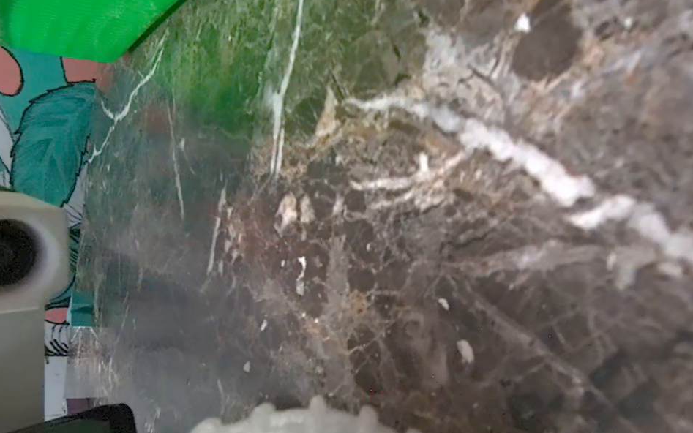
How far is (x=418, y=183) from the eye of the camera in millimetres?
125

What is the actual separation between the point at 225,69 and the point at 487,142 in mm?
181

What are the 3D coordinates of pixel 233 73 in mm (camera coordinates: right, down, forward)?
(-47, -58, 253)

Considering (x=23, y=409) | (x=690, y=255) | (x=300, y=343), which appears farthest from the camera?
(x=23, y=409)

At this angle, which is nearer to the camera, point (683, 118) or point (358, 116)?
point (683, 118)

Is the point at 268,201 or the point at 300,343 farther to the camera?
the point at 268,201

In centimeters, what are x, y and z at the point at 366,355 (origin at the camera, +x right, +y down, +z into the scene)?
(0.6, 3.5, 13.2)

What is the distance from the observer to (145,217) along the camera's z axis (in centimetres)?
36.6

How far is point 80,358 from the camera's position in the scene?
20.81 inches

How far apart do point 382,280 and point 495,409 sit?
0.049m

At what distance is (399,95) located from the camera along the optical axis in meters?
0.138

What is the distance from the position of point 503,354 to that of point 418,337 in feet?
0.087

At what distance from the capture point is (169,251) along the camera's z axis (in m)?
0.307

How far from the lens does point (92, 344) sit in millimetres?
480

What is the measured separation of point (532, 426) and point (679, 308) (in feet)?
0.112

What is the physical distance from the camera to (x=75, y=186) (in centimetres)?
65.9

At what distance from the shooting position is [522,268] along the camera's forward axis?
92mm

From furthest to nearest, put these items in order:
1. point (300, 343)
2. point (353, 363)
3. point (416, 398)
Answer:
1. point (300, 343)
2. point (353, 363)
3. point (416, 398)

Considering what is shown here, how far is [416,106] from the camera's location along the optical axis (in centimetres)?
13.1

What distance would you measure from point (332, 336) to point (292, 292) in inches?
1.23

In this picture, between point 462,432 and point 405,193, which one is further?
point 405,193

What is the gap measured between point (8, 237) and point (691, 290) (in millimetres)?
184

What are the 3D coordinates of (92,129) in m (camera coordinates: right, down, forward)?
(-0.247, -0.076, 0.593)
